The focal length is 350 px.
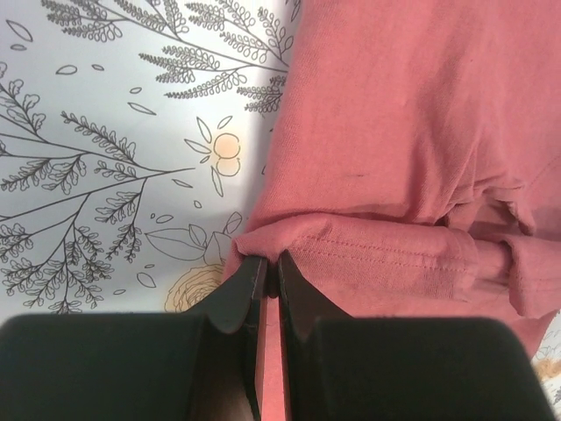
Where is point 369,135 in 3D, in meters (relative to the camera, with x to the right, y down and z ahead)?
(0.041, -0.034, 0.148)

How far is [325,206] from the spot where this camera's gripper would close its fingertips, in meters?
0.033

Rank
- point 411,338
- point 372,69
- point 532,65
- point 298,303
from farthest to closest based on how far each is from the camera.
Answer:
1. point 532,65
2. point 372,69
3. point 298,303
4. point 411,338

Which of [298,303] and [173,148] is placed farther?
[173,148]

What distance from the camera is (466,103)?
0.152 meters

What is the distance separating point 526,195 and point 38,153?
0.801 feet

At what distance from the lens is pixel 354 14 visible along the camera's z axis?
0.405ft

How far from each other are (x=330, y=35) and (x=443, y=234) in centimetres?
10.6

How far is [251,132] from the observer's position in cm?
13.5

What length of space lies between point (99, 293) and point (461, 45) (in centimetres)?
18.3

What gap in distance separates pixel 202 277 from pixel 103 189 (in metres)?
0.056

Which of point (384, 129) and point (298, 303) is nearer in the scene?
point (298, 303)

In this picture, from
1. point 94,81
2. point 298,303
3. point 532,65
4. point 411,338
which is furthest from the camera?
point 532,65

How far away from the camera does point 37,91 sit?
105 mm

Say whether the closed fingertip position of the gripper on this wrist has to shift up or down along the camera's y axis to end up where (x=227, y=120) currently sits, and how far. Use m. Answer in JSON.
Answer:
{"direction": "up", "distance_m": 0.053}

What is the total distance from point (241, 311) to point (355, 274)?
0.304 ft

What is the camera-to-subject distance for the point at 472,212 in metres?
0.192

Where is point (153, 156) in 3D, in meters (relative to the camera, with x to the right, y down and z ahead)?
(-0.044, -0.021, 0.125)

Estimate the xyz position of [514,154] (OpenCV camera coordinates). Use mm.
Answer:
(132, -32, 186)

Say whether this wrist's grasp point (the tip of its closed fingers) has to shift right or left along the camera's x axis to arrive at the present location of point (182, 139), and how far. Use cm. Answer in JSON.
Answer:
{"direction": "left", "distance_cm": 3.2}

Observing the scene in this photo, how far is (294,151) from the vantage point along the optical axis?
0.137 metres

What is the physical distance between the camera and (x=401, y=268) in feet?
0.536

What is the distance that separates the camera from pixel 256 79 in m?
0.128

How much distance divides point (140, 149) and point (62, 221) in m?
0.038

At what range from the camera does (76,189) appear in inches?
4.71

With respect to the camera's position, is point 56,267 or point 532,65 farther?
point 532,65

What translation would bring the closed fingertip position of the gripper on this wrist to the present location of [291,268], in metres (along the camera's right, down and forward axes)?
(0.007, 0.000, -0.034)
